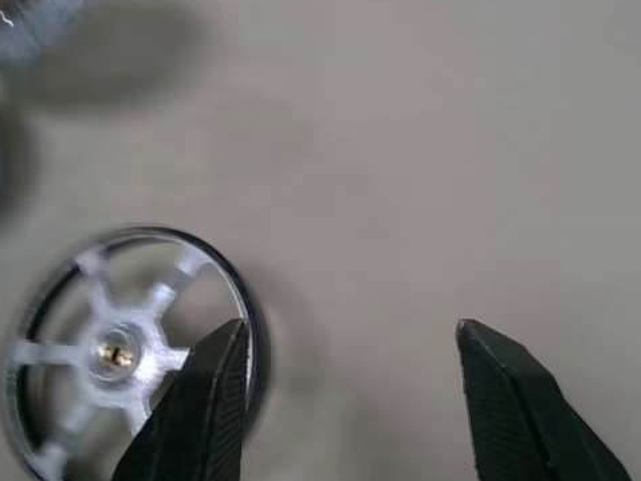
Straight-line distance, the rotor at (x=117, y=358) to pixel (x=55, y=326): 1.1 inches.
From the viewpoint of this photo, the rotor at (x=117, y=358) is 5.9 inches away.
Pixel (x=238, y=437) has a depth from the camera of 3.3 inches.
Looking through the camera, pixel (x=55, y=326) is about 6.3 inches away.
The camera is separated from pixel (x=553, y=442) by 2.7 inches.
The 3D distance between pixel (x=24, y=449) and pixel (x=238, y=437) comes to 3.6 inches.
